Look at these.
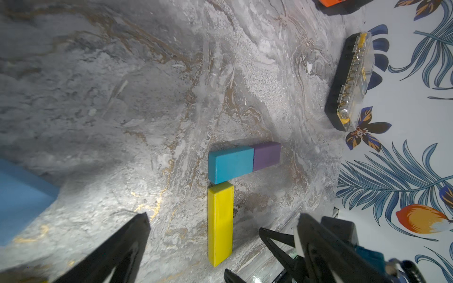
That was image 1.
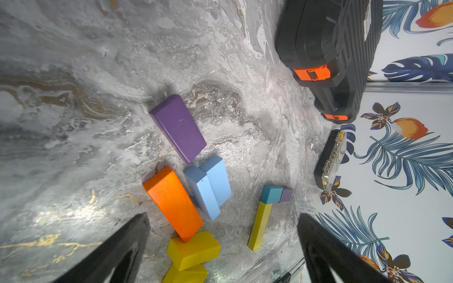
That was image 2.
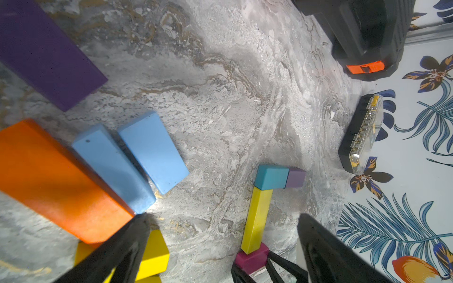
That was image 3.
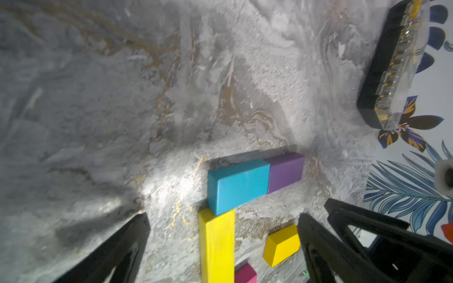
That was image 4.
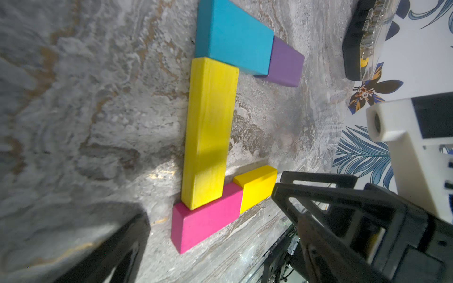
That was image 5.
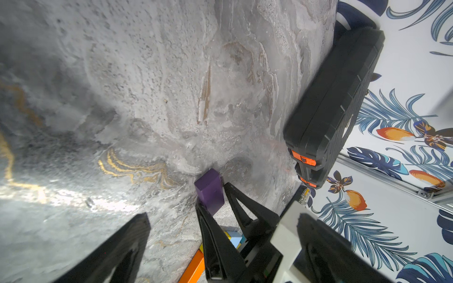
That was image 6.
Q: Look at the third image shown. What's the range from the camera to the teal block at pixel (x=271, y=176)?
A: 8.8 inches.
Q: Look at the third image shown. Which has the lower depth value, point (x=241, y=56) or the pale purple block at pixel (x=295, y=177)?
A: Point (x=241, y=56).
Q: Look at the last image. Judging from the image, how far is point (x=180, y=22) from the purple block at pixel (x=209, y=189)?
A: 6.1 inches.
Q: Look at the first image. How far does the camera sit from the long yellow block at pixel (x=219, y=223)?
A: 7.1 inches.
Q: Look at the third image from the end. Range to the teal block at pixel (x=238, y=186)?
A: 5.1 inches.
